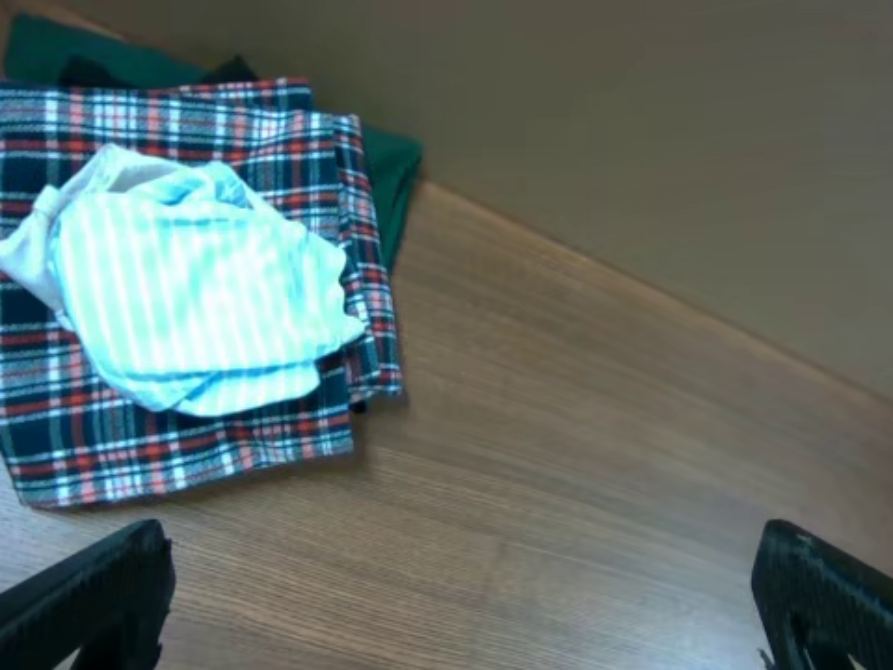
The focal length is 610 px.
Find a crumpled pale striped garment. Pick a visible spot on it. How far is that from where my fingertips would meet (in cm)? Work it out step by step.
Where the fingertips would meet: at (462, 550), depth: about 9.5 cm
Crumpled pale striped garment: at (190, 280), depth: about 31.4 cm
Forward = object depth - fingertip depth = 31.4 - 9.5 = 21.9 cm
Right of the fingertips: about -14.4 cm
Down from the fingertips: about -6.3 cm
Straight-line distance = sqrt(forward^2 + right^2 + down^2) = sqrt(21.9^2 + (-14.4)^2 + (-6.3)^2) = 27.0 cm
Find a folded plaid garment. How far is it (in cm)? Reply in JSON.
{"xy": [151, 410], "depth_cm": 31.8}
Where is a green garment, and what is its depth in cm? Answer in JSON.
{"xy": [393, 168], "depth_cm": 49.5}
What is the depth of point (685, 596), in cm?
49.6
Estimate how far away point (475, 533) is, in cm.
45.0
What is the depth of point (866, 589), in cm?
7.0
